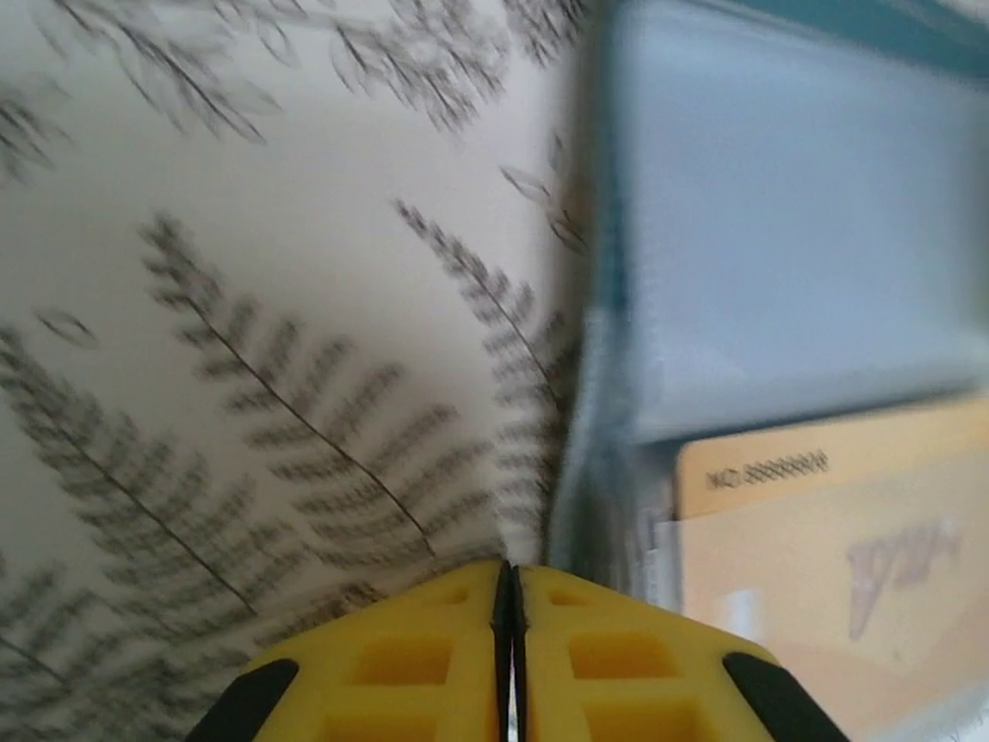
the card holder located at (804, 279) in-plane TCP correction (centimetres): 4.7 right, 4.3 up
